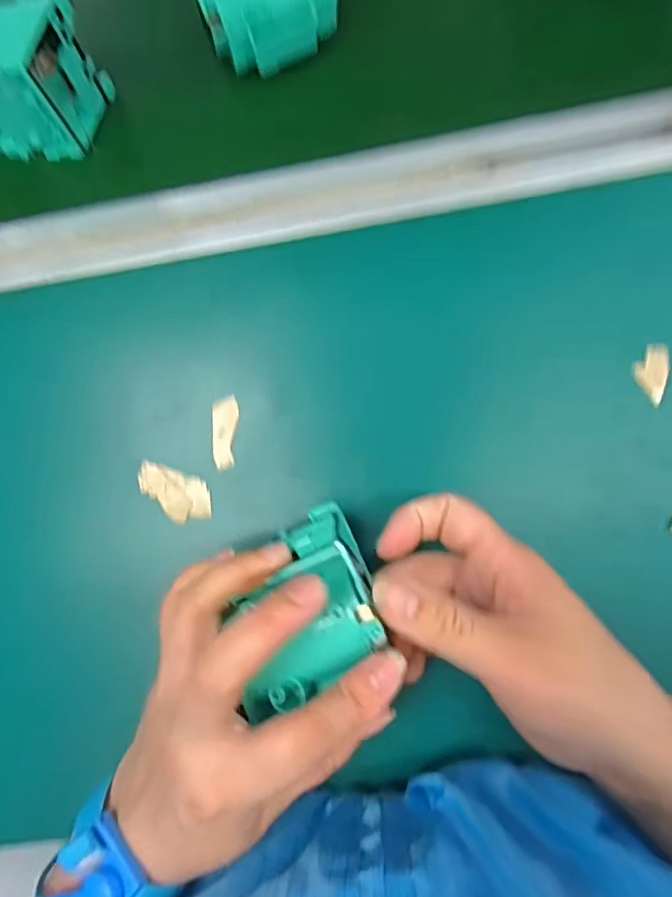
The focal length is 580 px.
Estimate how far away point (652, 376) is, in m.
0.296
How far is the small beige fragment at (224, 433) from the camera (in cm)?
31.7
